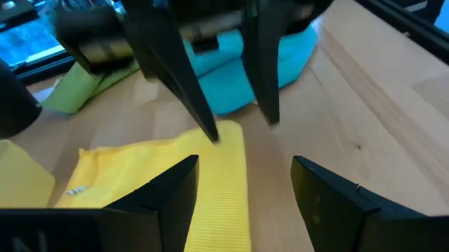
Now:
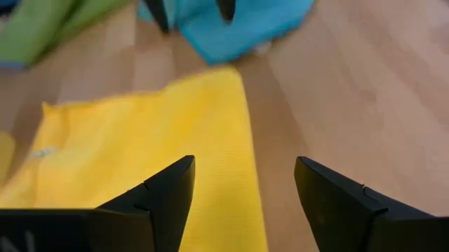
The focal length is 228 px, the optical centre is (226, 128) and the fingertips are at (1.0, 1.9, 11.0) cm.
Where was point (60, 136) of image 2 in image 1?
[90, 175]
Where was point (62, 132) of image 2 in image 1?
[92, 172]
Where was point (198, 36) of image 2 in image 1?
[210, 91]
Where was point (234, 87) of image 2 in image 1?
[235, 136]
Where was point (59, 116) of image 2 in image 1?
[91, 159]
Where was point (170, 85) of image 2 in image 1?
[182, 135]
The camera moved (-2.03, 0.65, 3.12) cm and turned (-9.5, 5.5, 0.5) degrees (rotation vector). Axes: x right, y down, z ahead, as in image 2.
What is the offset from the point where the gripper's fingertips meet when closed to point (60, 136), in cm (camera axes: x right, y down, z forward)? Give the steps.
In image 1: (90, 175)
Lens distortion: small
Corrected for the turn = (90, 175) rotated by (9.5, -5.5, -0.5) degrees = (62, 140)
Disparity in y = 140 - 136 = 4 px, too small to triangulate
Depth by eye ≈ 20.1 cm
Right of the camera ≈ -14.8 cm
Down from the camera ≈ 0.7 cm
Offset = (right, down, depth) - fingertips = (-14.8, 0.7, 20.1) - (1.0, 1.9, 11.0) = (-15.8, -1.2, 9.1) cm
If I closed now, would that point be between the fingertips? no
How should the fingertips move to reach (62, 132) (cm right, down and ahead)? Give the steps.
In image 1: (92, 172)
Lens distortion: small
Corrected for the turn = (92, 172) rotated by (9.5, -5.5, -0.5) degrees = (64, 137)
Disparity in y = 137 - 132 = 5 px, too small to triangulate
Depth by eye ≈ 20.4 cm
Right of the camera ≈ -14.9 cm
Down from the camera ≈ 0.4 cm
Offset = (right, down, depth) - fingertips = (-14.9, 0.4, 20.4) - (1.0, 1.9, 11.0) = (-15.9, -1.5, 9.4) cm
If I closed now, would that point be between the fingertips? no
